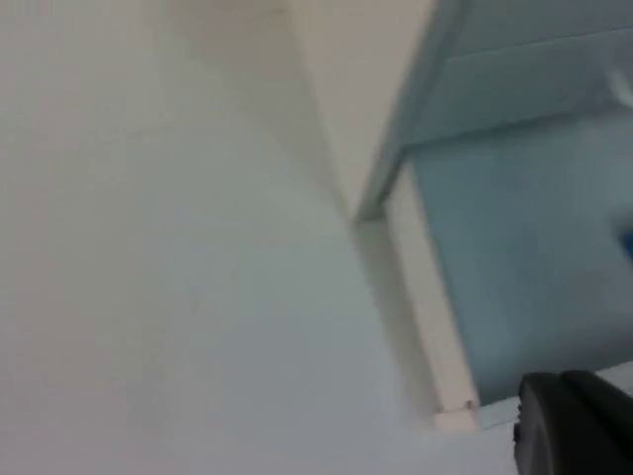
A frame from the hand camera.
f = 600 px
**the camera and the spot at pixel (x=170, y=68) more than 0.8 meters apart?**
No.

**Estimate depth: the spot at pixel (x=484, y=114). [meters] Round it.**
Estimated at 0.37 meters.

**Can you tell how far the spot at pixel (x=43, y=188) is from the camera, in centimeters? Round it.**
Somewhere near 46 centimeters.

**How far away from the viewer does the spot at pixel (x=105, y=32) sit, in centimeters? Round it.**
Its depth is about 53 centimeters.

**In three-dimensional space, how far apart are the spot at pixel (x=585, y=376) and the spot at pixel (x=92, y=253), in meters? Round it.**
Straight line: 0.39 meters.

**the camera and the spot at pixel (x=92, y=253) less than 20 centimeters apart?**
No.

